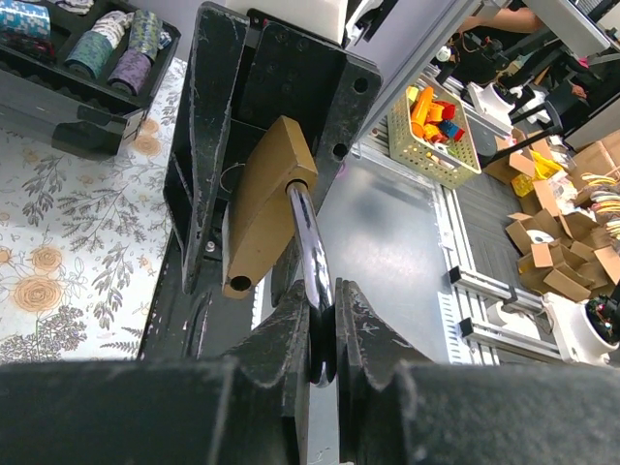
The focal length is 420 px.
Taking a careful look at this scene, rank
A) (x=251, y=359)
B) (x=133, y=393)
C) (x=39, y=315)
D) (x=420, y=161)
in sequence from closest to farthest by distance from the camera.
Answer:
(x=133, y=393) → (x=251, y=359) → (x=39, y=315) → (x=420, y=161)

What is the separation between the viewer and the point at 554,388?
3.1 centimetres

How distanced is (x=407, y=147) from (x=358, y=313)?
84.6 centimetres

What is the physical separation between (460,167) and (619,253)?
2314mm

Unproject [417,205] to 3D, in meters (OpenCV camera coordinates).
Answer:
(0.228, -0.057, 0.871)

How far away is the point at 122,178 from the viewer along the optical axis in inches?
22.17

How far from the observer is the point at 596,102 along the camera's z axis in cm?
406.0

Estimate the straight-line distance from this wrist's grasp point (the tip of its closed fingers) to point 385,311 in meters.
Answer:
0.535

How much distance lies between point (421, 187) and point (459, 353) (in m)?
0.387

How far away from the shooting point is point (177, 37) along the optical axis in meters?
0.690

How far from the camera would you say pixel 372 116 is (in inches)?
32.91

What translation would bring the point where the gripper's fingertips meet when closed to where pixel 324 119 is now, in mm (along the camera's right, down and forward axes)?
(0, -75, 54)

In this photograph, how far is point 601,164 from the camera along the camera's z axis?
3198 mm

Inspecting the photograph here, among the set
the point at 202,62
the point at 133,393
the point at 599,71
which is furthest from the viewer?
the point at 599,71

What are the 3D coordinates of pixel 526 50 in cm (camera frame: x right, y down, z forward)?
(63.8, -53.6, 118.5)

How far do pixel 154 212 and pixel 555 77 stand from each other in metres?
4.840

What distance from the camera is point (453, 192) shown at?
0.988m

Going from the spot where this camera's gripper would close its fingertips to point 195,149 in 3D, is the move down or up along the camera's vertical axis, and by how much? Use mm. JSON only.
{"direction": "up", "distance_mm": 57}

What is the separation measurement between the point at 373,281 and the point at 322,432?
0.264 meters

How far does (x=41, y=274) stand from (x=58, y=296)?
31mm

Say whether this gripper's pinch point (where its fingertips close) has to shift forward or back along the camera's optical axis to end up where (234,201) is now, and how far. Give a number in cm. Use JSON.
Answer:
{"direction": "forward", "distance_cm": 3.6}

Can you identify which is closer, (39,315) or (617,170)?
(39,315)

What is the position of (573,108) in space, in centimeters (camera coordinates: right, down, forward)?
(267.6, -126.8, 405.6)

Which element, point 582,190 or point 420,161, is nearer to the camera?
point 420,161

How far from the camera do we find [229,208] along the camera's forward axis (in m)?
0.190

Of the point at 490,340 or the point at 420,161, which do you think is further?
the point at 420,161

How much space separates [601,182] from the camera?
2.962m
